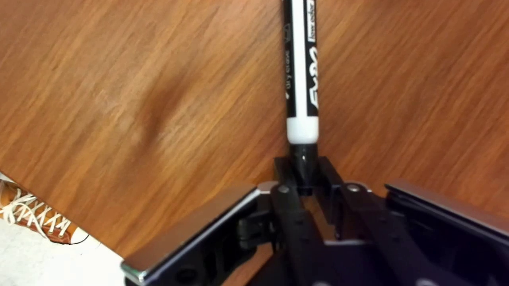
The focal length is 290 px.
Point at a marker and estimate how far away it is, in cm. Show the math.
Pixel: (306, 148)
Opposite edges: (285, 93), (316, 92)
Size in pixels = √((316 − 285)² + (93 − 92)²) = 31 px
Actual size ≈ 1.6 cm
Depth = focal length × actual size ÷ size in pixels = 290 × 1.6 ÷ 31 = 15.0 cm
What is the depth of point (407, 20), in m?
0.165
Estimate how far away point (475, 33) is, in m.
0.165
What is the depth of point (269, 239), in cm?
12.5
